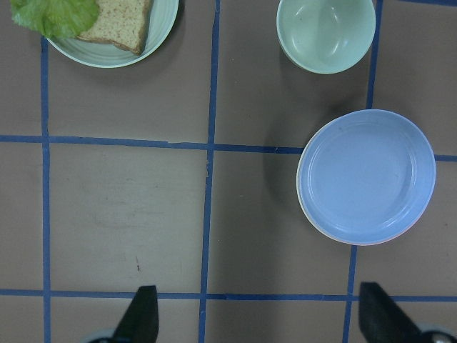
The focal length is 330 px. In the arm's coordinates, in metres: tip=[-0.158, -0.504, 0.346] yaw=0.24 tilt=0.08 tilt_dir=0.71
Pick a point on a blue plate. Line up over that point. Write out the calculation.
Blue plate: pixel (367, 171)
Where the gripper would land: (223, 192)
Offset right in the image ≈ 0.226 m
Offset up in the image ≈ 0.028 m
Image right, in the arm's axes = (cos(yaw), sin(yaw)) = (cos(0.24), sin(0.24)) = (0.971, 0.238)
Image up, in the arm's axes = (-sin(yaw), cos(yaw)) = (-0.238, 0.971)
Move = offset right · image right + offset up · image up = 0.226 · (0.971, 0.238) + 0.028 · (-0.238, 0.971) = (0.213, 0.081) m
Target = tip + move = (-0.158, -0.504) + (0.213, 0.081) = (0.055, -0.423) m
Length of the move = √(0.213² + 0.081²) = 0.228 m
Lined up before the move (within 0.02 m)? 0.228 ≥ 0.02, so no
